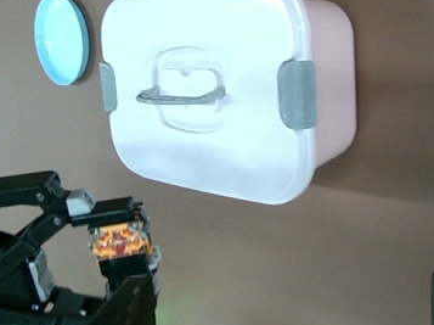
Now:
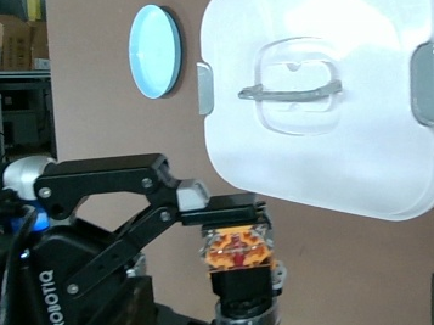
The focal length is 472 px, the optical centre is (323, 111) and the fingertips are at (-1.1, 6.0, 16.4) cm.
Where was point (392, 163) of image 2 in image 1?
[267, 158]
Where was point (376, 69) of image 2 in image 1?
[252, 79]
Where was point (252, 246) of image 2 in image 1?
[130, 239]
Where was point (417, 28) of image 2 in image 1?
[282, 47]
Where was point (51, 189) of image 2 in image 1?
out of view
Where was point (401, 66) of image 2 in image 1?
[271, 78]
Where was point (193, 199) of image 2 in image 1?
[80, 206]
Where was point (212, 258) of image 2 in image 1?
[98, 250]
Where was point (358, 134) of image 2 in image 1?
[239, 133]
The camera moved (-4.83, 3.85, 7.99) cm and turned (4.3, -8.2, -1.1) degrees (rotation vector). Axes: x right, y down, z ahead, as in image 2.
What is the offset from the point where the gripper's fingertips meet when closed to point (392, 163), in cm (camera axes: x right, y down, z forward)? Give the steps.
Match in image 1: (267, 158)
Lens distortion: small
Without the rotation = (267, 158) rotated by (-4.3, 8.2, 1.1) degrees = (333, 193)
Shift in x = 333 − 392 = -59 px
Pixels from centre = 333 − 323 = 10 px
Depth = (focal length × move right − pixels from centre × move ahead) / shift = (472 × (-4.83) − 10 × 7.99) / (-59) = (-2279.76 − 79.9) / (-59) = -2359.66 / (-59) = 40.0 cm
Right of the camera = (x − centre x) × depth / focal length = (392 − 323) × 40.0 / 472 = 5.8 cm
Down from the camera = (y − centre y) × depth / focal length = (163 − 111) × 40.0 / 472 = 4.4 cm
Offset = (right, down, depth) − fingertips = (5.8, 4.4, 40.0) − (-1.1, 6.0, 16.4) = (6.9, -1.6, 23.6) cm
Between the fingers? no
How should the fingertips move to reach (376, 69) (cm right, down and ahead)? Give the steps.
Match in image 1: (252, 79)
Lens distortion: small
Without the rotation = (252, 79) rotated by (-4.3, 8.2, 1.1) degrees = (320, 114)
Shift in x = 320 − 376 = -56 px
Pixels from centre = 320 − 323 = -3 px
Depth = (focal length × move right − pixels from centre × move ahead) / shift = (472 × (-4.83) − (-3) × 7.99) / (-56) = (-2279.76 − (-23.97)) / (-56) = -2255.79 / (-56) = 40.3 cm
Right of the camera = (x − centre x) × depth / focal length = (376 − 323) × 40.3 / 472 = 4.5 cm
Down from the camera = (y − centre y) × depth / focal length = (69 − 111) × 40.3 / 472 = -3.6 cm
Offset = (right, down, depth) − fingertips = (4.5, -3.6, 40.3) − (-1.1, 6.0, 16.4) = (5.6, -9.6, 23.9) cm
Between the fingers? no
